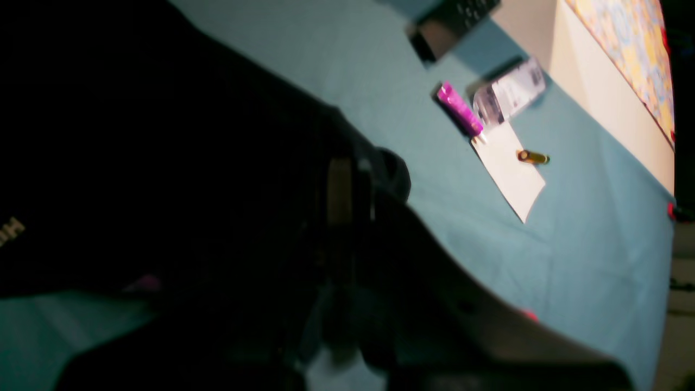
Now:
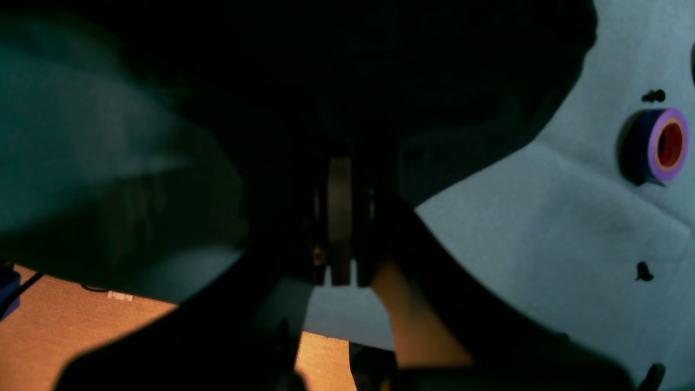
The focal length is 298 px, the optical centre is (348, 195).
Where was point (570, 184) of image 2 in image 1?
out of view
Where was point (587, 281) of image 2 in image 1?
out of view
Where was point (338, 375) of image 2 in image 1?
out of view
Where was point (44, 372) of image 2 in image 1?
out of view
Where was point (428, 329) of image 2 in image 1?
on the gripper
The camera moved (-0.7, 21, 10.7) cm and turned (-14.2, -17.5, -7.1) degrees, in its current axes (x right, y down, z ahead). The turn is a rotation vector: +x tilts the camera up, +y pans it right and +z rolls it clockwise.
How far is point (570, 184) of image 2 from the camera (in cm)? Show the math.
In image 1: out of view, so can't triangulate
Depth by eye ≈ 21.3 cm
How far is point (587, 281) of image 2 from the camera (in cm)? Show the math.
In image 1: out of view, so can't triangulate
Depth by eye ≈ 23.7 cm
